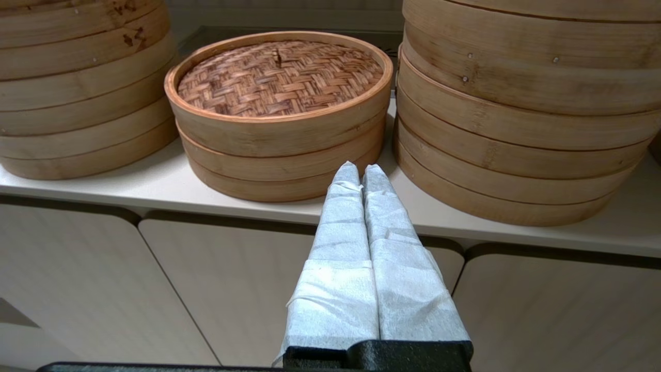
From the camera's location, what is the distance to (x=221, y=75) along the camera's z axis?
1.319 ft

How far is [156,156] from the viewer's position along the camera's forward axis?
0.468 meters

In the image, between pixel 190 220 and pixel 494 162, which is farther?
pixel 190 220

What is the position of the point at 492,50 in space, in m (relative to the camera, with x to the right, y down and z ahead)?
(0.126, -0.109, 0.260)

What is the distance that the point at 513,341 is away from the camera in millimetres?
483

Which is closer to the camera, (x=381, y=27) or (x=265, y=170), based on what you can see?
(x=265, y=170)

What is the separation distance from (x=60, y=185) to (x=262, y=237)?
0.287m

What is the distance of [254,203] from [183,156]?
147 millimetres

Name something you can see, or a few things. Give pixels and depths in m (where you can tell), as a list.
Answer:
- bamboo steamer lid [279,77]: 0.385 m
- shallow two-band steamer [281,166]

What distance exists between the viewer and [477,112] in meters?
0.296

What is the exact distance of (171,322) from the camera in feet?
2.147

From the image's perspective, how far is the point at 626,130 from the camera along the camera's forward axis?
0.909ft

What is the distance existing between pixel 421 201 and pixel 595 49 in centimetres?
20.3

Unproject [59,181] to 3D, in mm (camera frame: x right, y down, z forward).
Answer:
(-371, -12, 452)

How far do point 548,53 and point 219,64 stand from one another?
354 mm

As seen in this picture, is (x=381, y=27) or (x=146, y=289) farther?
(x=381, y=27)

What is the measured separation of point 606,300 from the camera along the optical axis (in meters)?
0.385

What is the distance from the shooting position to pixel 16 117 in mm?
388
